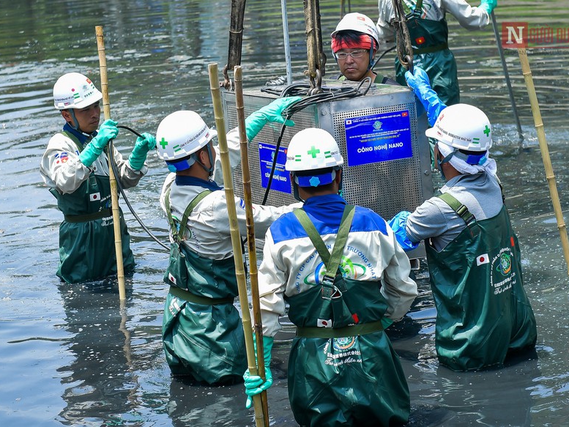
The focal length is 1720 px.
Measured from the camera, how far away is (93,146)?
1443 centimetres

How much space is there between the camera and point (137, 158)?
14.8 meters

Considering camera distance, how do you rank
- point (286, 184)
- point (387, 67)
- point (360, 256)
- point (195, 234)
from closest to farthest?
1. point (360, 256)
2. point (195, 234)
3. point (286, 184)
4. point (387, 67)

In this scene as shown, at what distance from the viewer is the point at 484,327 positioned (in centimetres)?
1106

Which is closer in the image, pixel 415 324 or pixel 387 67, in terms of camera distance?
pixel 415 324

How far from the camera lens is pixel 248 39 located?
39.0 meters

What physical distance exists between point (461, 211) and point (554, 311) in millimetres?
2483

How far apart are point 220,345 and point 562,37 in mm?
23190

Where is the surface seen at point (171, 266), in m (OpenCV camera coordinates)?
(-0.79, 0.37, 11.96)

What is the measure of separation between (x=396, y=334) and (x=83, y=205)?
3.94 meters

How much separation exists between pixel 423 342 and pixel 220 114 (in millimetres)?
4469

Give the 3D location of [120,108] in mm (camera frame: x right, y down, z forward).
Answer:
(-2751, -1768, 28747)

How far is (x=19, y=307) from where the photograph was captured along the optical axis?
15444 mm

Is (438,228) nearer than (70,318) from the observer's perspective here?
Yes

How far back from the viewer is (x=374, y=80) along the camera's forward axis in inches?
603

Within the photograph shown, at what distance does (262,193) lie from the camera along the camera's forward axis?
47.2ft

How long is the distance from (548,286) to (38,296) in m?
4.81

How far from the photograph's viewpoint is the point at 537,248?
1571 cm

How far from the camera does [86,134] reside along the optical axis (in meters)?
15.8

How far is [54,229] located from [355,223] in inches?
403

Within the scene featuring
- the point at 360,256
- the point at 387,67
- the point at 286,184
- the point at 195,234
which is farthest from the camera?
the point at 387,67

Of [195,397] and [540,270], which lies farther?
[540,270]

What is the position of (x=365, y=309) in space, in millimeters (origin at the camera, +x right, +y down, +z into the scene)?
(458, 540, 9660)
